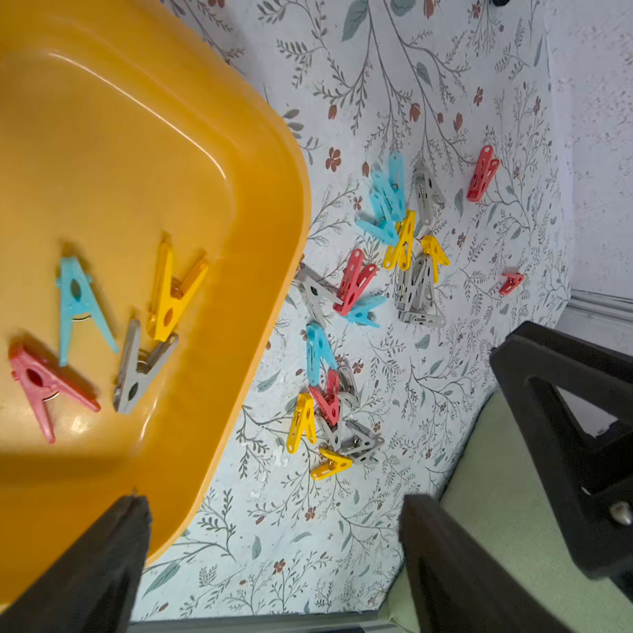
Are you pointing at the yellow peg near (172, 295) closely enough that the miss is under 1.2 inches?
no
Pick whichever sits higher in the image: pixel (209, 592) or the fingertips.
the fingertips
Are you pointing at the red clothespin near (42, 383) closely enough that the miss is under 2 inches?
no
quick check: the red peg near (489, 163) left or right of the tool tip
right
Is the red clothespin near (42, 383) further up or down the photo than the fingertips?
up
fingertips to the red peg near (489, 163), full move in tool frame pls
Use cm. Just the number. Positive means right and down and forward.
(23.9, -4.9, 37.4)
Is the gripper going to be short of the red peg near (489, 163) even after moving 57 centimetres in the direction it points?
no
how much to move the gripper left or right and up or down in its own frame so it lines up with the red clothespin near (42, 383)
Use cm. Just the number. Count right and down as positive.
(-12.6, 2.7)
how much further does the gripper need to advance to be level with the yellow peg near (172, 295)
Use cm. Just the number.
13.8
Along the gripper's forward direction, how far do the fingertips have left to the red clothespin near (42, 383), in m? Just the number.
0.089
